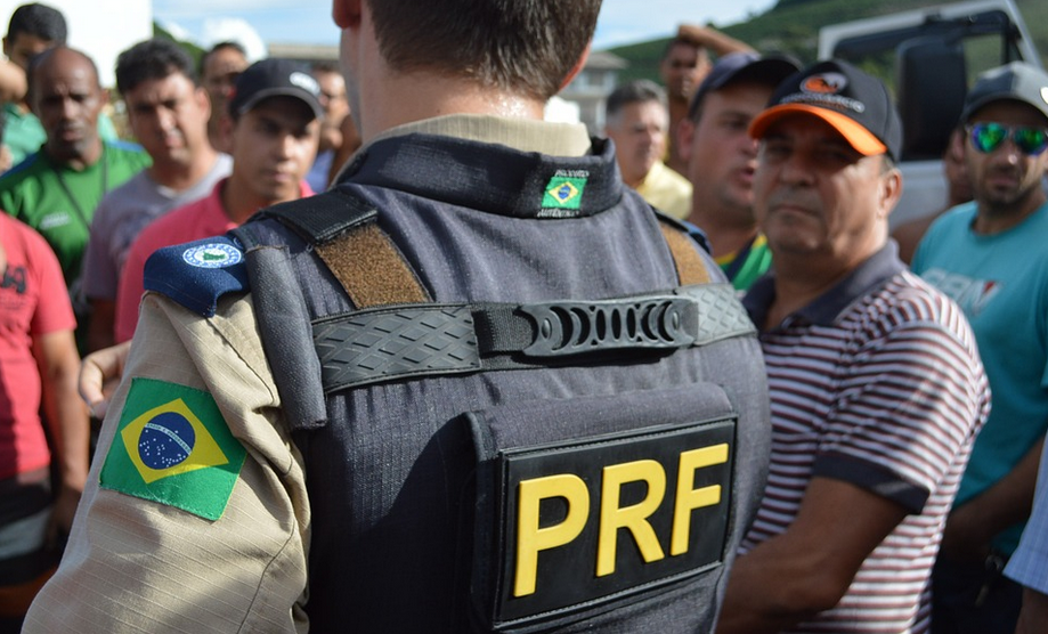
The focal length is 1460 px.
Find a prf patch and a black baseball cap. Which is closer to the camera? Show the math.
Prf patch: at (611, 517), depth ≈ 120.1 cm
Black baseball cap: at (838, 106), depth ≈ 184.0 cm
Comparison: 120.1 < 184.0
Closer: prf patch
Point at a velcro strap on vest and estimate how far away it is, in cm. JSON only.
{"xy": [519, 335], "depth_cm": 117.9}
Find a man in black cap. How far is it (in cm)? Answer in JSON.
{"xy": [256, 172], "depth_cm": 229.8}
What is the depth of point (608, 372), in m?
1.23
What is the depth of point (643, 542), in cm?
122.3
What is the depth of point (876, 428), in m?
1.59
